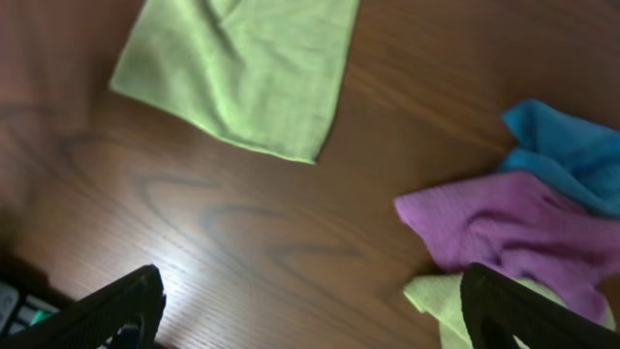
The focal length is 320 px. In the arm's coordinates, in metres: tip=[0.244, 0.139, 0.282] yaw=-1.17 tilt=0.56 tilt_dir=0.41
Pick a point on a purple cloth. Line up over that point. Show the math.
Purple cloth: pixel (496, 221)
Spot straight below the gripper: (308, 232)
Gap right in the image ≈ 0.207 m
Gap up in the image ≈ 0.017 m
Image right, in the arm's axes = (cos(yaw), sin(yaw)) = (cos(-1.17), sin(-1.17)) = (0.390, -0.921)
Image up, in the arm's axes = (-sin(yaw), cos(yaw)) = (0.921, 0.390)
Move = gap right × image right + gap up × image up = 0.207 × (0.390, -0.921) + 0.017 × (0.921, 0.390) = (0.096, -0.184) m
Goal = tip + move = (0.244, 0.139) + (0.096, -0.184) = (0.340, -0.045) m
Length of the move = √(0.096² + (-0.184)²) = 0.208 m
Lined up already (within 0.02 m)? 0.208 ≥ 0.02, so no
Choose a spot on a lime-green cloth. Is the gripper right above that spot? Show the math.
Lime-green cloth: pixel (433, 291)
Spot straight below the gripper: (308, 232)
Gap right in the image ≈ 0.132 m
Gap up in the image ≈ -0.057 m
Image right, in the arm's axes = (cos(yaw), sin(yaw)) = (cos(-1.17), sin(-1.17)) = (0.390, -0.921)
Image up, in the arm's axes = (-sin(yaw), cos(yaw)) = (0.921, 0.390)
Move = gap right × image right + gap up × image up = 0.132 × (0.390, -0.921) + (-0.057) × (0.921, 0.390) = (-0.001, -0.144) m
Goal = tip + move = (0.244, 0.139) + (-0.001, -0.144) = (0.243, -0.005) m
Length of the move = √((-0.001)² + (-0.144)²) = 0.144 m
Lined up (within 0.02 m)? 0.144 ≥ 0.02, so no
